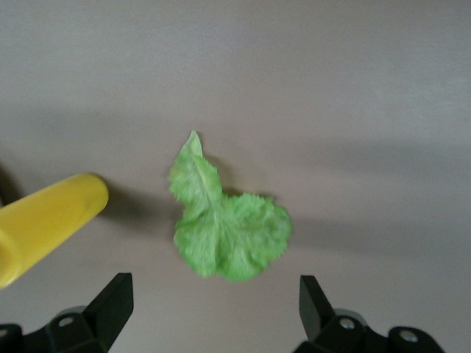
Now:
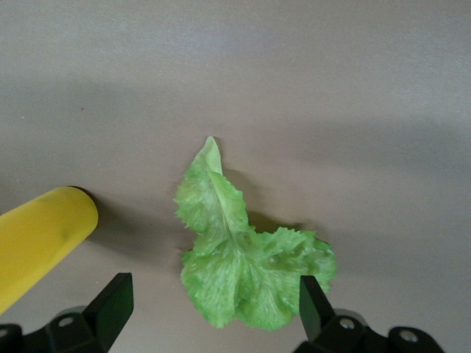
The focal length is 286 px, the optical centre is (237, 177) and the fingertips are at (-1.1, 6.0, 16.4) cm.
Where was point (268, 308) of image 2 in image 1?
[241, 261]
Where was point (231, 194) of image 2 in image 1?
[209, 171]
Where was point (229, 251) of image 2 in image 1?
[210, 217]
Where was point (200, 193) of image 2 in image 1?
[187, 173]
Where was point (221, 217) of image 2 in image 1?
[203, 190]
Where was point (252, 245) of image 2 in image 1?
[226, 210]
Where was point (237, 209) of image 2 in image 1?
[214, 182]
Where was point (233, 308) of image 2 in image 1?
[214, 262]
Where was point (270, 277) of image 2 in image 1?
[242, 237]
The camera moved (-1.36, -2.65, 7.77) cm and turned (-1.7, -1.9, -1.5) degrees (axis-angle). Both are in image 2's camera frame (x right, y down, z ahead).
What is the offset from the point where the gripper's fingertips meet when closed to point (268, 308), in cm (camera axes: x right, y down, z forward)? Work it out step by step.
In image 1: (241, 261)
Lens distortion: small
Without the rotation = (241, 261) rotated by (1.7, 1.9, 1.5) degrees = (248, 252)
Parallax in y = 252 − 308 = -56 px
Pixels from centre = 252 − 177 = 75 px
Depth = (focal length × move down − pixels from centre × move ahead) ÷ parallax = (286 × (-2.65) − 75 × 7.77) ÷ (-56) = (-757.9 − 582.75) ÷ (-56) = -1340.65 ÷ (-56) = 23.9 cm
Right of the camera = (x − centre x) × depth ÷ focal length = (268 − 237) × 23.9 ÷ 286 = 2.6 cm
Down from the camera = (y − centre y) × depth ÷ focal length = (308 − 177) × 23.9 ÷ 286 = 10.9 cm
From the fingertips = (right, down, depth) − fingertips = (2.6, 10.9, 23.9) − (-1.1, 6.0, 16.4) = (3.7, 4.9, 7.5) cm
If I closed now, would that point be between the fingertips? no
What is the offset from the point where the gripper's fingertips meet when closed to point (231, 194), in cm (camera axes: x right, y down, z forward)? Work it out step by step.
In image 1: (209, 171)
Lens distortion: small
Without the rotation = (209, 171) rotated by (1.7, 1.9, 1.5) degrees = (219, 162)
Parallax in y = 162 − 194 = -32 px
Pixels from centre = 162 − 177 = -15 px
Depth = (focal length × move down − pixels from centre × move ahead) ÷ parallax = (286 × (-2.65) − (-15) × 7.77) ÷ (-32) = (-757.9 − (-116.55)) ÷ (-32) = -641.35 ÷ (-32) = 20.0 cm
Right of the camera = (x − centre x) × depth ÷ focal length = (231 − 237) × 20.0 ÷ 286 = -0.4 cm
Down from the camera = (y − centre y) × depth ÷ focal length = (194 − 177) × 20.0 ÷ 286 = 1.2 cm
From the fingertips = (right, down, depth) − fingertips = (-0.4, 1.2, 20.0) − (-1.1, 6.0, 16.4) = (0.7, -4.8, 3.6) cm
If I closed now, would that point be between the fingertips? no
